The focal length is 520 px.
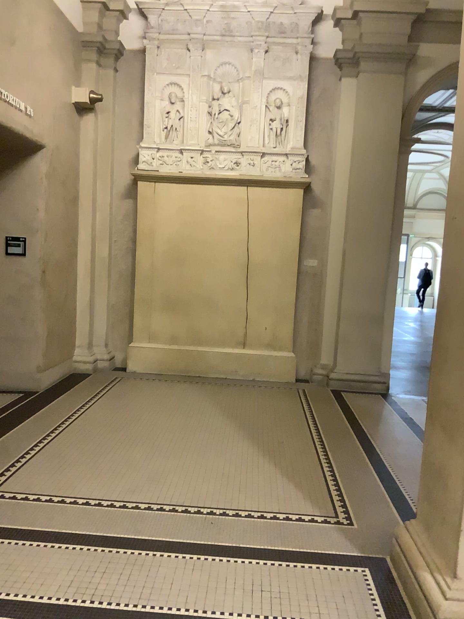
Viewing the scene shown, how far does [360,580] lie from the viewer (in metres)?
2.62

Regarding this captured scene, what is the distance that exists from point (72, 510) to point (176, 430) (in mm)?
1565

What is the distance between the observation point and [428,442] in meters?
2.63

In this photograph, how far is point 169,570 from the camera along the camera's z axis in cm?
261

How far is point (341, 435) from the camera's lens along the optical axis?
4707 millimetres

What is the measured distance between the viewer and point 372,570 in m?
2.70

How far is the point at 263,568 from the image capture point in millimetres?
2680

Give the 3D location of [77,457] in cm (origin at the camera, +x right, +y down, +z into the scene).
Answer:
(-117, 118, 393)

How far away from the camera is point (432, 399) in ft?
8.57

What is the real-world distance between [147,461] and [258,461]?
86 cm

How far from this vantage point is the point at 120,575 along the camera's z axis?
8.36ft

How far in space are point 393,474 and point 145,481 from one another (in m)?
1.91

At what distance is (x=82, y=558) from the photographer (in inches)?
106

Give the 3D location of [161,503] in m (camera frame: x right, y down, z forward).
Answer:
(-0.44, 1.29, 3.31)

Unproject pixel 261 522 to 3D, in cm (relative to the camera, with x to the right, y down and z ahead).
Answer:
(18, 134, 315)
